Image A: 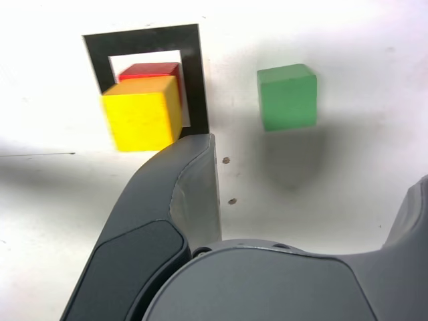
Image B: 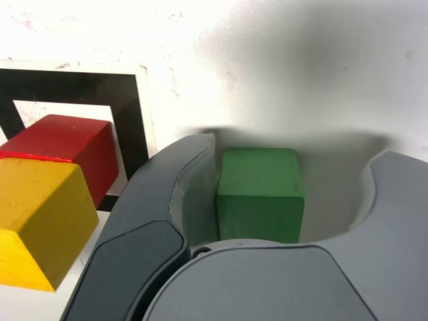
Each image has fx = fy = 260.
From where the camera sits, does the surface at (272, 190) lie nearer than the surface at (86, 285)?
no
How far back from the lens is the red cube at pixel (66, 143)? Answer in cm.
roughly 13.1 cm
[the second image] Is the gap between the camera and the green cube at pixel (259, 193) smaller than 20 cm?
yes
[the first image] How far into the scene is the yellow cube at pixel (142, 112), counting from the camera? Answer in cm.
roughly 16.3 cm
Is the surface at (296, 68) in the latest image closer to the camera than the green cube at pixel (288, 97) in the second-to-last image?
yes
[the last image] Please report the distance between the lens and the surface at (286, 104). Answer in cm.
roughly 13.2 cm
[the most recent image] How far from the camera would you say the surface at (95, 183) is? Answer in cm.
roughly 14.4 cm
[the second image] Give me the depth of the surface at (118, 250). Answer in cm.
roughly 6.8 cm
